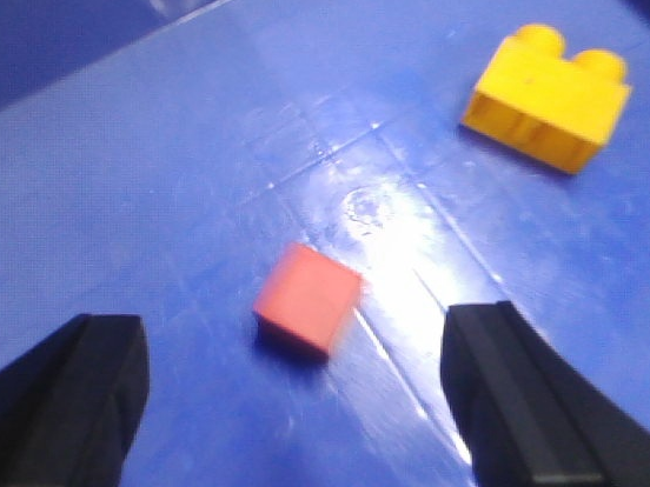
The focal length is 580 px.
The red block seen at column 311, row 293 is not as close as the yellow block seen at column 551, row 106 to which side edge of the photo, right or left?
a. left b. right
b
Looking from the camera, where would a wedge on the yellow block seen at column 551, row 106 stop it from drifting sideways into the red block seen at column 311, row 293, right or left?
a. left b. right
a
